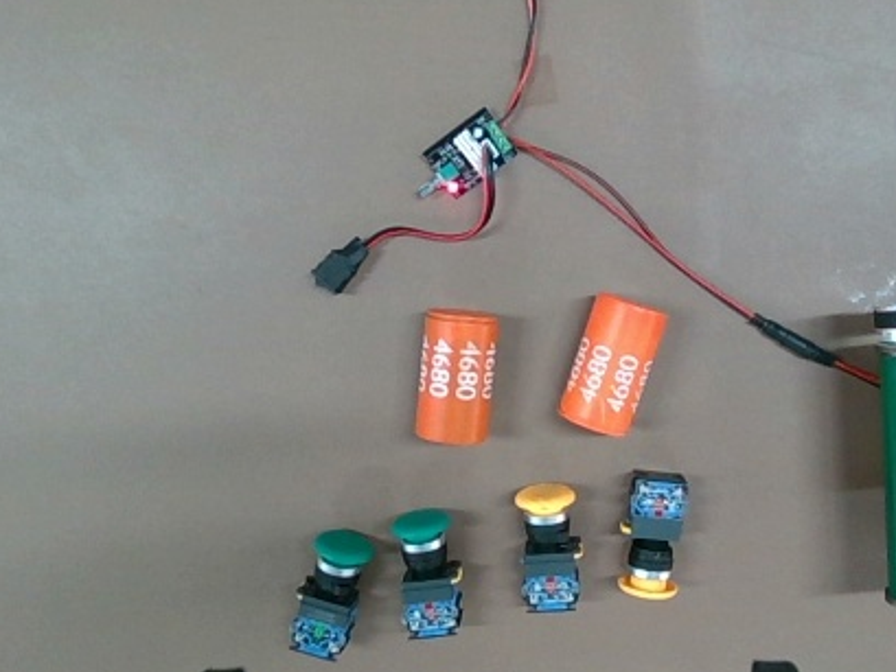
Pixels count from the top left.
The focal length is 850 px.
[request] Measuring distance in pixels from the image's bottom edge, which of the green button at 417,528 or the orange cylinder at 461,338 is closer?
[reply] the green button
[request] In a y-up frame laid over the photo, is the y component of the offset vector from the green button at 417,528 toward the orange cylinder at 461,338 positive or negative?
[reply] positive
